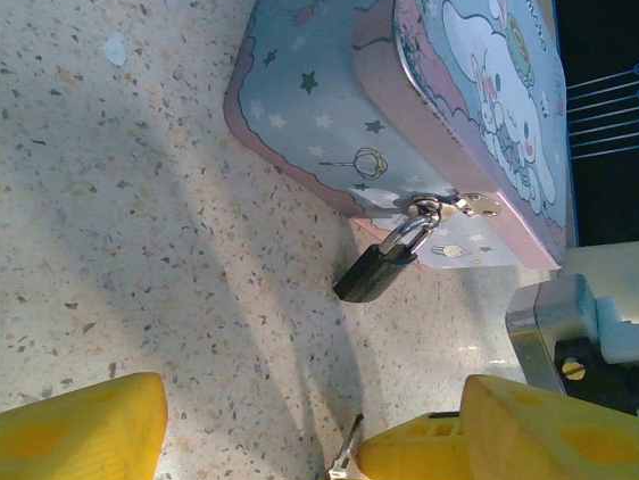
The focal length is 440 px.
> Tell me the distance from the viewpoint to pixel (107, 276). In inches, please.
4.9
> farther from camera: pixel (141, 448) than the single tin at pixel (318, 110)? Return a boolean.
false
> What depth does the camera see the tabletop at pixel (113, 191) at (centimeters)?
12.7
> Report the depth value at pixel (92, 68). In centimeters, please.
12.6
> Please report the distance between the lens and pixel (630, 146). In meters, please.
0.641
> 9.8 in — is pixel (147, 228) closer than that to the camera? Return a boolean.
true
